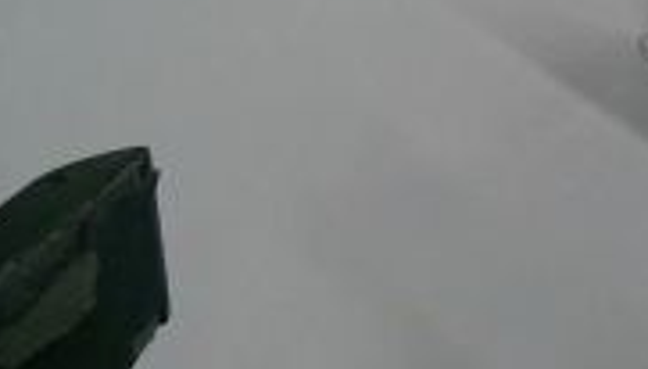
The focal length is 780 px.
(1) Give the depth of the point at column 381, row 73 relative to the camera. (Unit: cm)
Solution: Looks like 23.9 cm.
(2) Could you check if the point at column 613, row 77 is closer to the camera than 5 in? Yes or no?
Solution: No.
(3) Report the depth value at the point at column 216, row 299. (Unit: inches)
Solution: It's 8.3 in away.
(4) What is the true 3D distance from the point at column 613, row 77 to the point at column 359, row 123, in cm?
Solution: Approximately 7.8 cm.
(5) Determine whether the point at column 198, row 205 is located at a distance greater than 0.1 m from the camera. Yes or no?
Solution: Yes.
